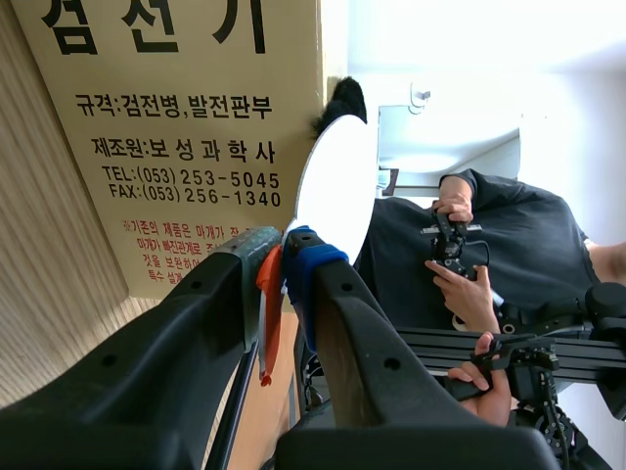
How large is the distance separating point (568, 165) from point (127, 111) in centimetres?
285.5

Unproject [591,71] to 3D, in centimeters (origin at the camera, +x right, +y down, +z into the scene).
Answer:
(171.1, -101.1, 237.3)

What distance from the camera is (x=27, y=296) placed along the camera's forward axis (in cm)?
14.3

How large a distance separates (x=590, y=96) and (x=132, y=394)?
3.035 meters

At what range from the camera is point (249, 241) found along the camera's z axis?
11.1cm

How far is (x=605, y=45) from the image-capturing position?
2.075 meters

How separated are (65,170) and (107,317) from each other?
0.075m

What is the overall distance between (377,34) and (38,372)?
7.678ft

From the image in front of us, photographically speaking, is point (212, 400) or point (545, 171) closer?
point (212, 400)

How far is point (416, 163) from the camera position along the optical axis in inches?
116.65

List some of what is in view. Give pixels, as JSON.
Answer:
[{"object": "white disc", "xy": [337, 187]}]

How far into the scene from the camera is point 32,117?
140 millimetres

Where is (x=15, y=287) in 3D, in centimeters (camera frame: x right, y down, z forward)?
(-11.1, 2.0, 13.8)

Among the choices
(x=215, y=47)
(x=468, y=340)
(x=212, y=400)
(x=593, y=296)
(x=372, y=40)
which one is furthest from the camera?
(x=372, y=40)

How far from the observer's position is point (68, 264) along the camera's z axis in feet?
0.529

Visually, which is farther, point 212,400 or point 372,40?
point 372,40

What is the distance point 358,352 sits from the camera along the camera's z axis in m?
0.067

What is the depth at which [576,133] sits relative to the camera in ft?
7.892
